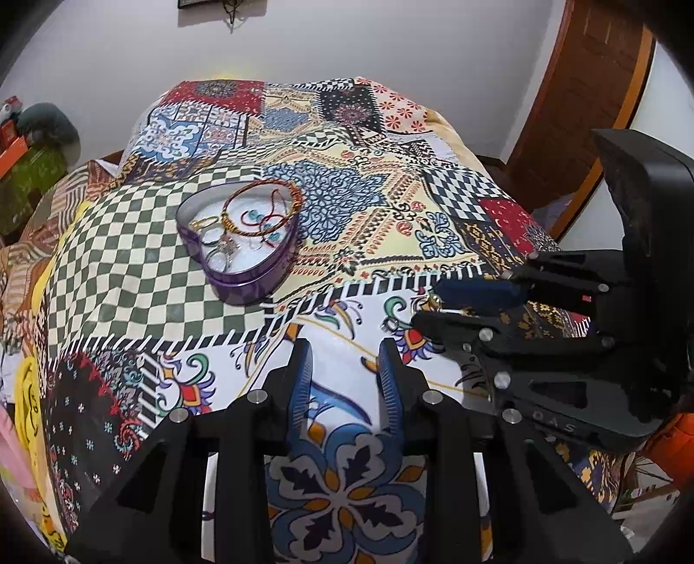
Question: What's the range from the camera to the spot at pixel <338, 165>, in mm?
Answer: ~292 millimetres.

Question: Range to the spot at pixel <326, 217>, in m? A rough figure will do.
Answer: ~0.23 metres.

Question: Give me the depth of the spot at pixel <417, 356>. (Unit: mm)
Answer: ~135 millimetres.

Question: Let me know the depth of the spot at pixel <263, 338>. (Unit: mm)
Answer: ~152 millimetres.

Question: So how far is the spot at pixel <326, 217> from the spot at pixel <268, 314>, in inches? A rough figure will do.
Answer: ~4 inches.

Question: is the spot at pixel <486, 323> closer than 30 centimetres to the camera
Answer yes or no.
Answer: Yes.

